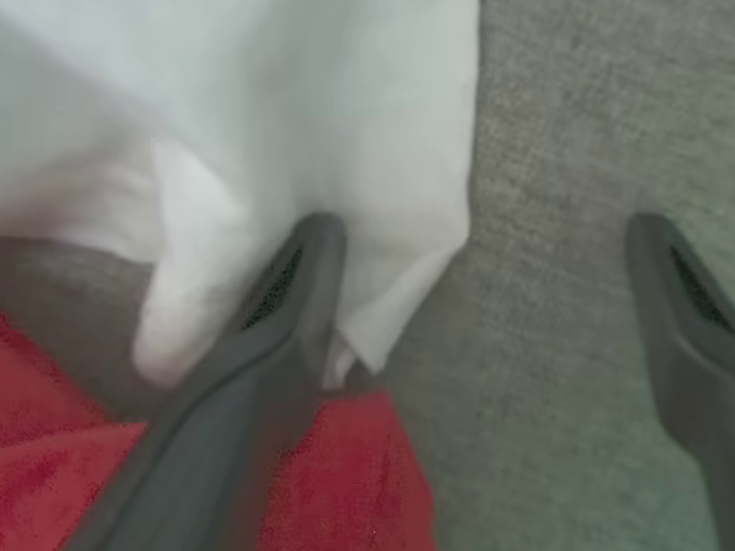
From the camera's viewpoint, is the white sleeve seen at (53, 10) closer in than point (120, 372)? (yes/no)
yes
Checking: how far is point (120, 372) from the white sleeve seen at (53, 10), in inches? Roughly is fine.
2in
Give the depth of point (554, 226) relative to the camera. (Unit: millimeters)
102mm
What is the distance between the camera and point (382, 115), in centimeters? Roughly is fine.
10cm
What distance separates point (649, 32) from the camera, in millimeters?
96mm
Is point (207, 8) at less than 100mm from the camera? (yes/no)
yes
